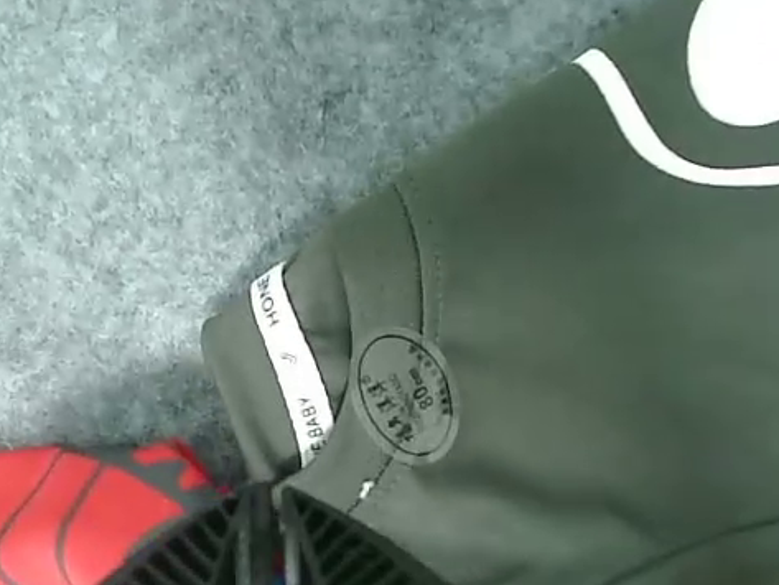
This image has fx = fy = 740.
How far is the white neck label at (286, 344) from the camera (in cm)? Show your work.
True size ≈ 4.6 cm
Opposite edges: (264, 275), (320, 447)
Size in pixels = √((320 − 264)² + (447 − 275)²) = 181 px
Distance = focal length × true size ÷ size in pixels = 740 × 4.6 ÷ 181 = 18.8 cm
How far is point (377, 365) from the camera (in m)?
0.18
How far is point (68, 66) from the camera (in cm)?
18.2
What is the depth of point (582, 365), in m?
0.18
